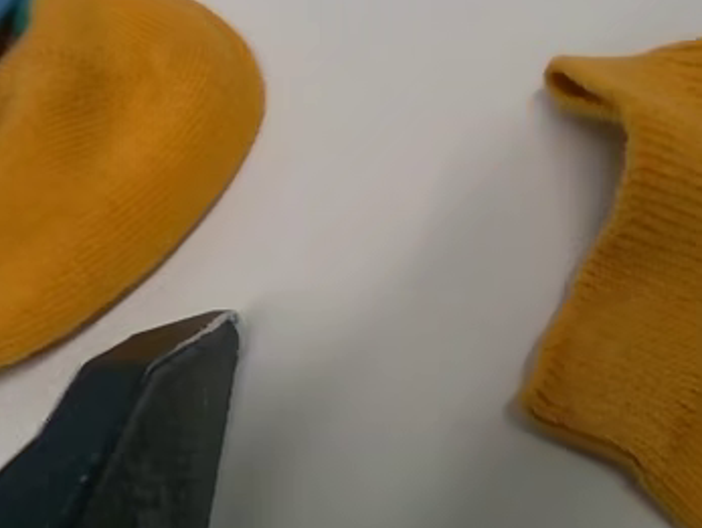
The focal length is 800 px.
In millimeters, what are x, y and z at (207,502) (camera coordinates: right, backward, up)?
(-17, -95, -28)

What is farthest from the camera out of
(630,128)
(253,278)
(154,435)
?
(253,278)

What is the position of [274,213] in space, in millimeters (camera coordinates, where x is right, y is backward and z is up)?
(-12, -125, 8)

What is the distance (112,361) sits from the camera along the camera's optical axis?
7.9 centimetres

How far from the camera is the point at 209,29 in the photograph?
134mm

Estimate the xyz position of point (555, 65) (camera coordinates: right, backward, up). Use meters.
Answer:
(0.030, -0.115, 0.029)

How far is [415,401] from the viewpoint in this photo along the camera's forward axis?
10.3cm

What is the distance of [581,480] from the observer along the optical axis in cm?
9.4

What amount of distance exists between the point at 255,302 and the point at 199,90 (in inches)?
1.43

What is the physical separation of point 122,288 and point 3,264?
1.6 cm

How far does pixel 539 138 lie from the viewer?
123mm

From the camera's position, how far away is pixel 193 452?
0.283 feet

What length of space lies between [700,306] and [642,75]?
3.3 cm

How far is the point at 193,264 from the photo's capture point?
122mm

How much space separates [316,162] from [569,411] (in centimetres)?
5.7

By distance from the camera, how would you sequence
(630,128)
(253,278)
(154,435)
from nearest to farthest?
(154,435) < (630,128) < (253,278)

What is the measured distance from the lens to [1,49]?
137 mm

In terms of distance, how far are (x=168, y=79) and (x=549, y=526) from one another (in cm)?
8.6

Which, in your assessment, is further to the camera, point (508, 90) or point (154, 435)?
point (508, 90)

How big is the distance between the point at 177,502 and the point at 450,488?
0.111ft

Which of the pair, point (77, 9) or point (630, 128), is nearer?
point (630, 128)

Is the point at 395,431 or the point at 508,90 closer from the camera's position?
the point at 395,431

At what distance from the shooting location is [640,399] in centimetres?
9.4
